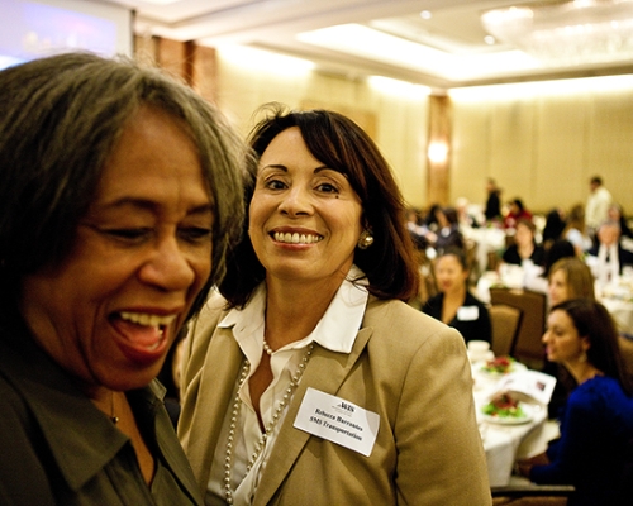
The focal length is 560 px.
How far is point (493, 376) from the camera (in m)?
3.705
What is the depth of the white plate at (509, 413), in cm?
289.5
